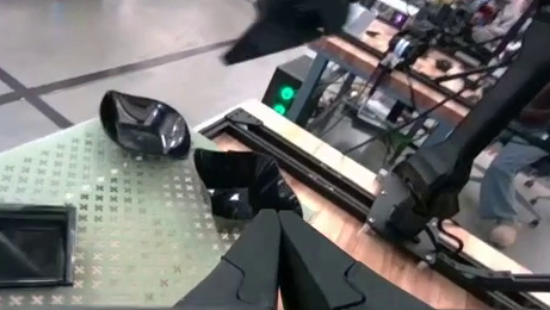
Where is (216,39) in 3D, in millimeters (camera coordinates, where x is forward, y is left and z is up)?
(3123, 477, 930)

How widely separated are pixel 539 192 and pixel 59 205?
3.698 metres

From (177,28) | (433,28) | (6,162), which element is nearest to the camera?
(6,162)

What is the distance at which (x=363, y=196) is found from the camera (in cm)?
70.3

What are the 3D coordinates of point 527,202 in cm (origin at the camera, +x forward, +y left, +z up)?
(301.9, -189.6, -35.6)

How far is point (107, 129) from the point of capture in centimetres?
33.4

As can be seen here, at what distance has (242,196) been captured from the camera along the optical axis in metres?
0.350

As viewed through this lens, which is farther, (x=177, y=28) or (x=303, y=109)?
(x=177, y=28)

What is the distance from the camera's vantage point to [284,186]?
0.354 meters

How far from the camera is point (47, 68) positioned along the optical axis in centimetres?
196.4

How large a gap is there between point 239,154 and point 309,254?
0.947 feet

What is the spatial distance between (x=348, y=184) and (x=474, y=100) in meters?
1.154

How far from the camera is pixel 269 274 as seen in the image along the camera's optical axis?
6.8cm

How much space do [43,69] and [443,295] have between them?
209.7 centimetres

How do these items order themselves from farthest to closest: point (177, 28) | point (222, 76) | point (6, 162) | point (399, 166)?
1. point (177, 28)
2. point (222, 76)
3. point (399, 166)
4. point (6, 162)

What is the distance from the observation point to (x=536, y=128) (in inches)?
59.72

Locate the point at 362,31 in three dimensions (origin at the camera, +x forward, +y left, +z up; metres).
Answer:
(1.711, -0.372, 0.533)

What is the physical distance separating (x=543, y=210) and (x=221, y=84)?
8.733 feet

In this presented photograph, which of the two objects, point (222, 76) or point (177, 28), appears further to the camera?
point (177, 28)

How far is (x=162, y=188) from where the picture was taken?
33.0 cm

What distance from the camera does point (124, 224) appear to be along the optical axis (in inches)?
11.16

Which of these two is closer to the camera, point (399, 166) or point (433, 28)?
point (399, 166)

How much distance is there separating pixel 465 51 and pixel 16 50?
2.517 meters
